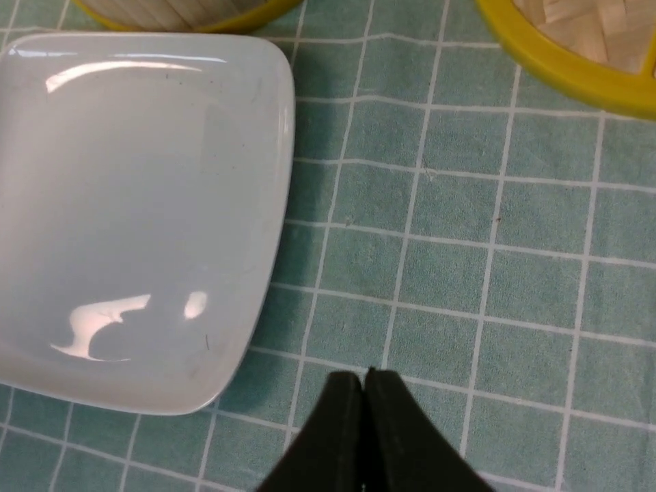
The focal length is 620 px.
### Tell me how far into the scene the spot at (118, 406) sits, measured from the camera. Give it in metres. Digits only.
0.363

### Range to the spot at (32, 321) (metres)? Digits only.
0.409

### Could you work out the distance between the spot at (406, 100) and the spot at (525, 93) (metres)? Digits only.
0.067

